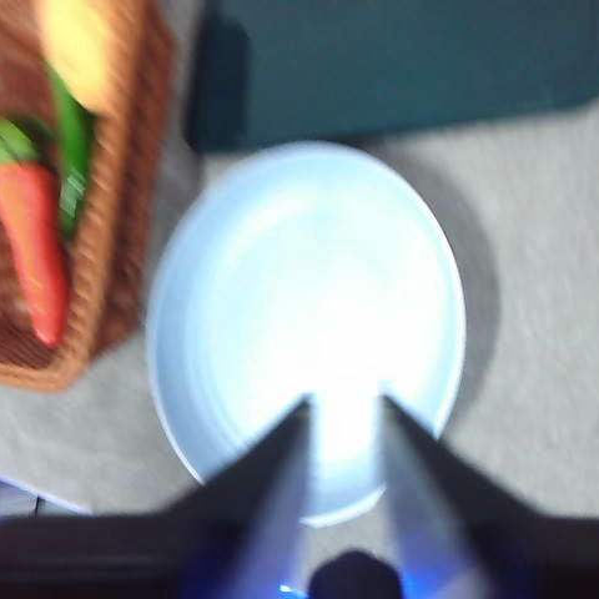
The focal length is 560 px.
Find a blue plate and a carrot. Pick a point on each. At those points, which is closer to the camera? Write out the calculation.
Blue plate: at (313, 301), depth ~ 31.9 cm
Carrot: at (29, 243), depth ~ 38.8 cm
Compare the depths: 31.9 < 38.8
Closer to the camera: blue plate
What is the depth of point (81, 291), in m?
0.33
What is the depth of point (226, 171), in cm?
36.1
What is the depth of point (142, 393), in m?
0.38
